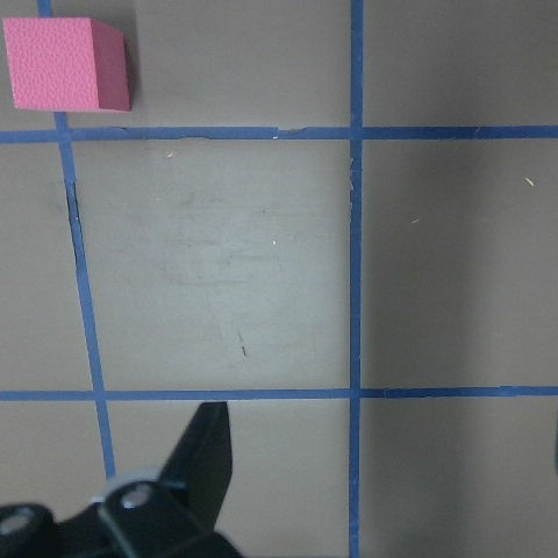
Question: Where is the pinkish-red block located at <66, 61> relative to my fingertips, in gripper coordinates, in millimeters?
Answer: Go 215 mm to the left, 140 mm up and 243 mm forward.

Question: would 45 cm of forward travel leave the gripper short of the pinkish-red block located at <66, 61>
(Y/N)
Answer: N

